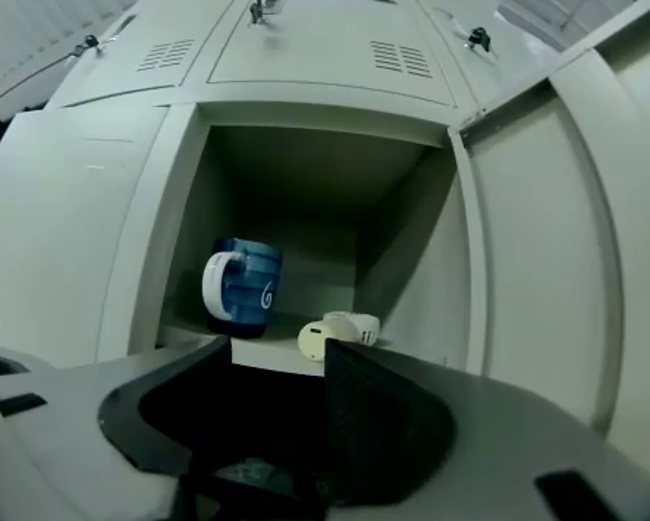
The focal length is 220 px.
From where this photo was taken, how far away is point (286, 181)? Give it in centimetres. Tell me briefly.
The depth is 35.2cm.

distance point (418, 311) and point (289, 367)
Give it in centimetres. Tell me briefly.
I'd say 17.0cm.

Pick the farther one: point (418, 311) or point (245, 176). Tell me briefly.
Probably point (245, 176).

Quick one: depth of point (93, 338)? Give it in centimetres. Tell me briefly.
It's 11.0cm away.

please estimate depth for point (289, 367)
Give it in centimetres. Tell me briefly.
It's 18.4cm away.

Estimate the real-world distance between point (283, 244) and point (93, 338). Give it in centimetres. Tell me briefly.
About 45.4cm.

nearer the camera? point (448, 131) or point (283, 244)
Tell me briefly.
The nearer one is point (448, 131).

